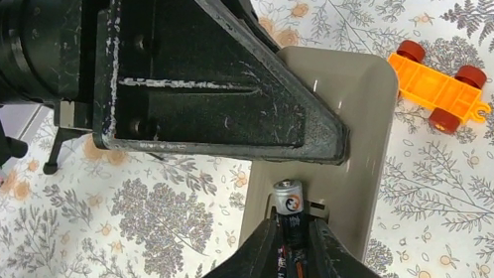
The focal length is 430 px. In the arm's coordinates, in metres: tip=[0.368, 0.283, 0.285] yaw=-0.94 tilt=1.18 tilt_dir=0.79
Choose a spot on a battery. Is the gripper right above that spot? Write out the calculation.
Battery: at (292, 217)
Spot straight below the gripper: (292, 228)
Offset right in the image ≈ 0.002 m
Offset up in the image ≈ 0.003 m
Image right, in the arm's axes = (cos(yaw), sin(yaw)) = (cos(-0.94), sin(-0.94)) = (0.590, -0.808)
Image up, in the arm's axes = (-sin(yaw), cos(yaw)) = (0.808, 0.590)
Move = offset right * image right + offset up * image up = 0.002 * (0.590, -0.808) + 0.003 * (0.808, 0.590) = (0.004, 0.000) m
Goal = tip + move = (0.368, 0.283) + (0.004, 0.000) = (0.372, 0.283) m
Length of the move = sqrt(0.004^2 + 0.000^2) = 0.004 m
Lined up (within 0.02 m)? 0.004 < 0.02, so yes
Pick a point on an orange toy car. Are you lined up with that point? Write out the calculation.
Orange toy car: at (437, 91)
Spot straight below the gripper: (292, 228)
Offset right in the image ≈ 0.049 m
Offset up in the image ≈ 0.164 m
Image right, in the arm's axes = (cos(yaw), sin(yaw)) = (cos(-0.94), sin(-0.94)) = (0.590, -0.808)
Image up, in the arm's axes = (-sin(yaw), cos(yaw)) = (0.808, 0.590)
Move = offset right * image right + offset up * image up = 0.049 * (0.590, -0.808) + 0.164 * (0.808, 0.590) = (0.161, 0.057) m
Goal = tip + move = (0.368, 0.283) + (0.161, 0.057) = (0.529, 0.340) m
Length of the move = sqrt(0.161^2 + 0.057^2) = 0.171 m
Lined up (within 0.02 m)? 0.171 >= 0.02, so no
